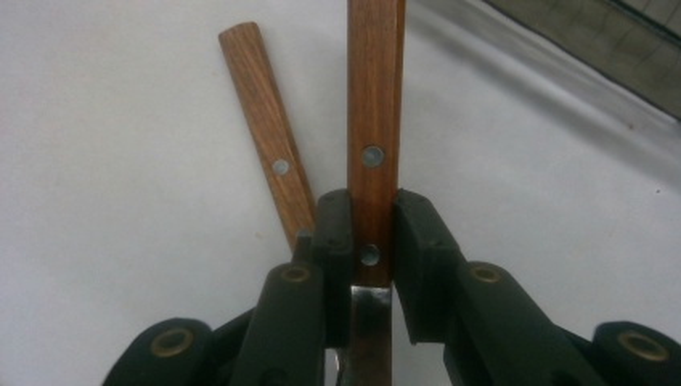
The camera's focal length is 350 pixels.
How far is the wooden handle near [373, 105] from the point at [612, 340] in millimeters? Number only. 61
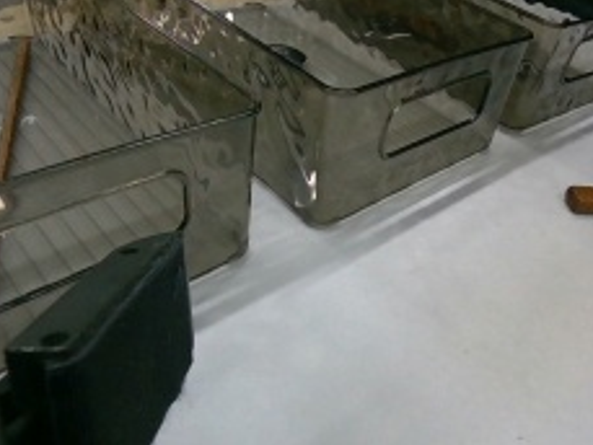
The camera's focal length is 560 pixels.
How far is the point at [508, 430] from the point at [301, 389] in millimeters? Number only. 79
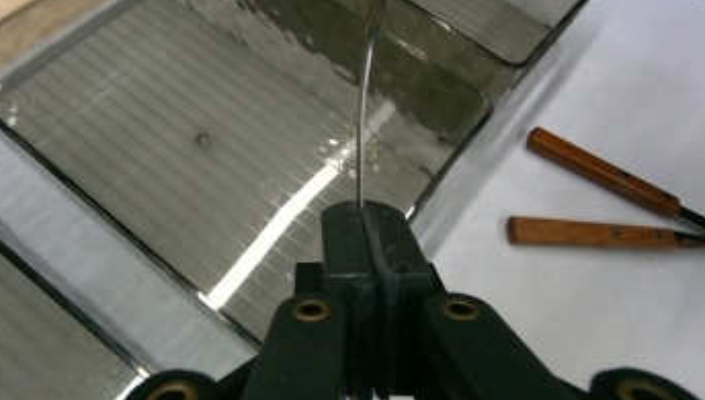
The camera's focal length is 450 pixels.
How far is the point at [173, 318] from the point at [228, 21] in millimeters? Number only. 198
